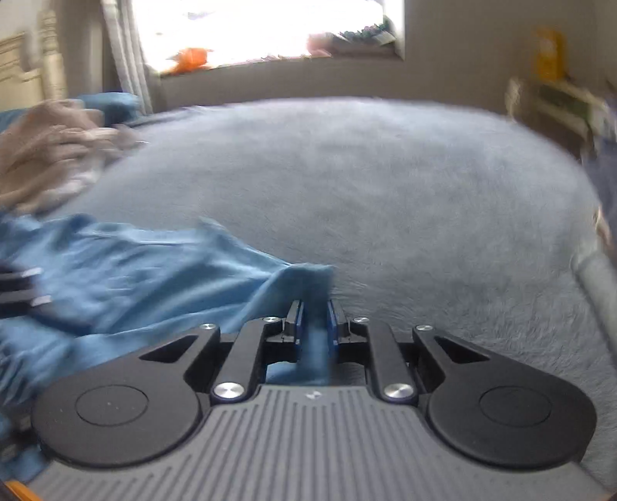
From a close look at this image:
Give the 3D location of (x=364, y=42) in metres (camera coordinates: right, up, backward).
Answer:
(0.299, 1.168, -1.384)

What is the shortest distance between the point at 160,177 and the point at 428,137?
47.2 cm

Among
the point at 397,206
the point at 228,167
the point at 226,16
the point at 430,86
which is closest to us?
the point at 397,206

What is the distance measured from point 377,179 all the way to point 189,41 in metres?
2.472

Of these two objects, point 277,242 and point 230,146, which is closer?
point 277,242

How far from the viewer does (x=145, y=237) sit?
249mm

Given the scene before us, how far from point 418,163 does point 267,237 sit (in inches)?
9.06

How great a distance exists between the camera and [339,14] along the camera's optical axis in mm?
1653

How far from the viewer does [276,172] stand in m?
0.378

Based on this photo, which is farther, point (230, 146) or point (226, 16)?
point (226, 16)

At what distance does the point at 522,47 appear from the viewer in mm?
998

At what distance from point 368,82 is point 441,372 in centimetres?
153.6

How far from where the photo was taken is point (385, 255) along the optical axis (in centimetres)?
21.5

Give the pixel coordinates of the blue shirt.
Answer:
(135, 262)

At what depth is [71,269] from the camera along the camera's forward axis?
0.209 meters

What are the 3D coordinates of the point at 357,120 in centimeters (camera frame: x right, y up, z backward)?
(9.4, 26.3, -58.7)

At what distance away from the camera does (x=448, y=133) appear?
47.8 centimetres

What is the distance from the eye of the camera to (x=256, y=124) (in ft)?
2.195
